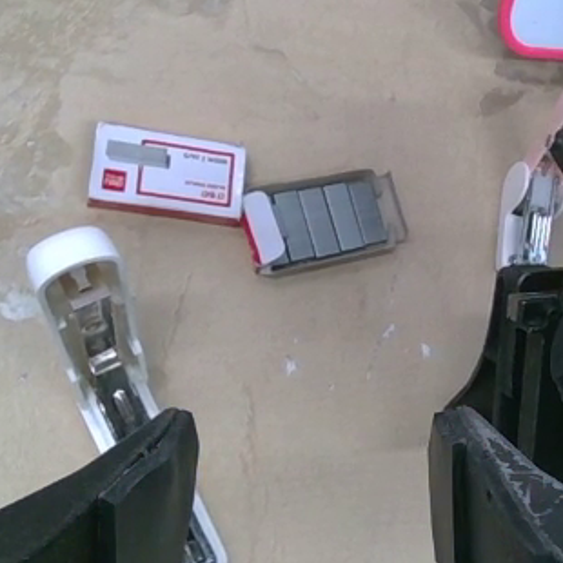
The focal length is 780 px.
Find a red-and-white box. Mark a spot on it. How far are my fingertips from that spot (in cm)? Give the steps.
Where the fingertips would meet: pixel (323, 426), depth ≈ 14.8 cm
Red-and-white box: pixel (167, 173), depth ≈ 35.6 cm
Ahead = object depth - fingertip depth = 35.6 - 14.8 = 20.8 cm
Right of the fingertips ≈ -8.2 cm
Down from the fingertips ≈ -8.0 cm
Straight-line distance = √(ahead² + right² + down²) = √(20.8² + (-8.2)² + (-8.0)²) = 23.7 cm
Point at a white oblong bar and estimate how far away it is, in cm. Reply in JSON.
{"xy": [100, 342], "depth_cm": 27.9}
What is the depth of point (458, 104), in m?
0.435
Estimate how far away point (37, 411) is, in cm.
33.3
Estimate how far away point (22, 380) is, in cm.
33.3
